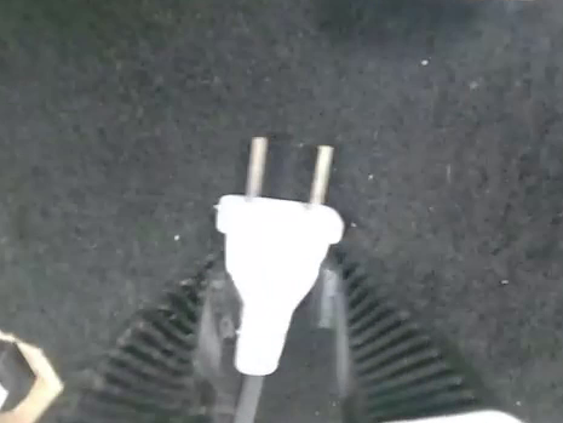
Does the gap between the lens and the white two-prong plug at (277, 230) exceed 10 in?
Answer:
No
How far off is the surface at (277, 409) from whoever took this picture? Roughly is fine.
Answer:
15 cm
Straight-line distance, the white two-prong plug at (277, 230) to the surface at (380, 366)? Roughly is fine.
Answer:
4 cm
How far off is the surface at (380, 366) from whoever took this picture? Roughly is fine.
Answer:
9 cm
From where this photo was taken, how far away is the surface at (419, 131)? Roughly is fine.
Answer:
11 cm
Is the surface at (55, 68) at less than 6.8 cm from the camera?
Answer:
No
